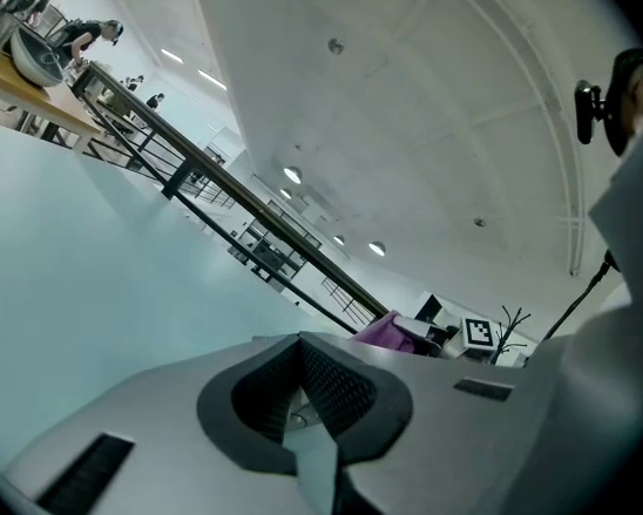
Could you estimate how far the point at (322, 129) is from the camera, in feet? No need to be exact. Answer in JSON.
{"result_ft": 11}

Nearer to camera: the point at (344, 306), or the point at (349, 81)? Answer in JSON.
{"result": "point at (349, 81)"}

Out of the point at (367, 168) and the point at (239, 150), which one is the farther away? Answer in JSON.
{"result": "point at (239, 150)"}

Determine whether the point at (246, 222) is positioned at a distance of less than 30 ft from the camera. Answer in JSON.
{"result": true}

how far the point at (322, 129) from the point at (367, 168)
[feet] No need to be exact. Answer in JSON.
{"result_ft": 5}

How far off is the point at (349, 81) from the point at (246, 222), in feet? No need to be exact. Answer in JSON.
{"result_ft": 20}

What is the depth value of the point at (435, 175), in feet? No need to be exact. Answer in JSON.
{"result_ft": 9}

